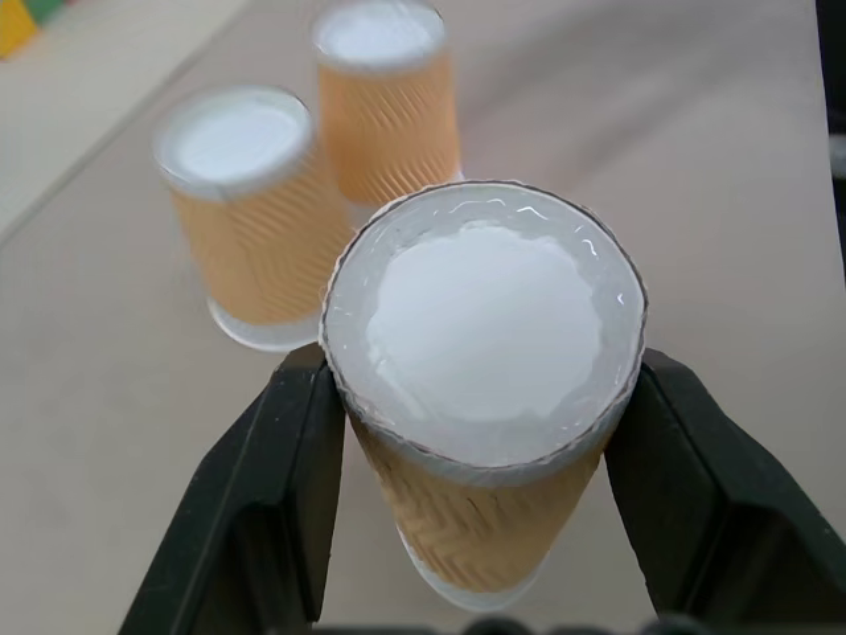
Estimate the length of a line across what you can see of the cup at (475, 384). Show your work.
Actual size ≈ 4.9 cm
Endpoints: (323, 311), (604, 447)
Apparent size = sqrt((604 - 323)^2 + (447 - 311)^2) = 312 px
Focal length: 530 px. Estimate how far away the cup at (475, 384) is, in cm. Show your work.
Distance = focal length * actual size / apparent size = 530 * 4.9 / 312 = 8.3 cm
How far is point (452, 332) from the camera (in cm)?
8.2
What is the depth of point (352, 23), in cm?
21.0
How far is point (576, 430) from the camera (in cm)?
7.1
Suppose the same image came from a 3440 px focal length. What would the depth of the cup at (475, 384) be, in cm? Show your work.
Distance = focal length * actual size / apparent size = 3440 * 4.9 / 312 = 54.0 cm
